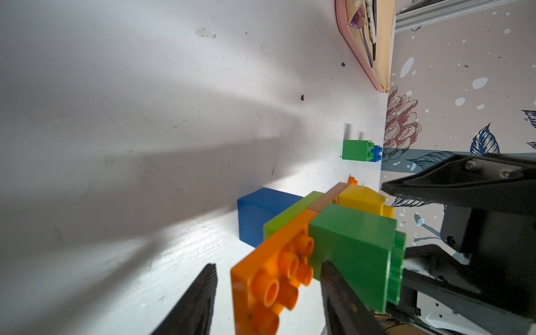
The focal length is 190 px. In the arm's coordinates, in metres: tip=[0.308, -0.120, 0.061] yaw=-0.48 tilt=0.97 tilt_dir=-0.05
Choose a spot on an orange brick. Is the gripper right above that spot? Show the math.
Orange brick: pixel (270, 278)
Going straight down, the gripper lands at: (267, 270)
Error right in the image: about -0.014 m
Error up in the image: about 0.010 m (measured parallel to the ground, though from here the point appears below the landing spot)
Image right, in the arm's axes = (cos(yaw), sin(yaw)) = (cos(-0.48), sin(-0.48)) = (0.887, -0.462)
Image up, in the arm's axes = (-sin(yaw), cos(yaw)) = (0.462, 0.887)
Move = error right * image right + error up * image up = -0.014 * (0.887, -0.462) + 0.010 * (0.462, 0.887) = (-0.008, 0.015) m
Target = tip + move = (0.308, -0.120) + (-0.008, 0.015) = (0.300, -0.105) m
Distance to move = sqrt((-0.008)^2 + 0.015^2) = 0.017 m
Lined up (within 0.02 m)? 0.017 < 0.02, so yes
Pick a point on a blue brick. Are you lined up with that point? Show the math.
Blue brick: pixel (261, 214)
Going straight down, the gripper lands at: (267, 270)
Error right in the image: about 0.027 m (measured parallel to the ground, though from here the point appears left of the landing spot)
Error up in the image: about 0.013 m
Image right, in the arm's axes = (cos(yaw), sin(yaw)) = (cos(-0.48), sin(-0.48)) = (0.887, -0.462)
Image up, in the arm's axes = (-sin(yaw), cos(yaw)) = (0.462, 0.887)
Move = error right * image right + error up * image up = 0.027 * (0.887, -0.462) + 0.013 * (0.462, 0.887) = (0.030, -0.001) m
Target = tip + move = (0.308, -0.120) + (0.030, -0.001) = (0.338, -0.121) m
Distance to move = sqrt(0.030^2 + (-0.001)^2) = 0.030 m
Lined up (within 0.02 m)? 0.030 >= 0.02, so no
